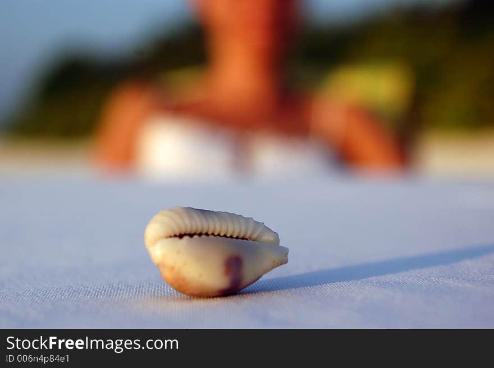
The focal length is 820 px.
How long does the seashell measure from end to end (cm)? 2.4 centimeters
What's the actual width across the seashell (cm)? 1.4 centimeters
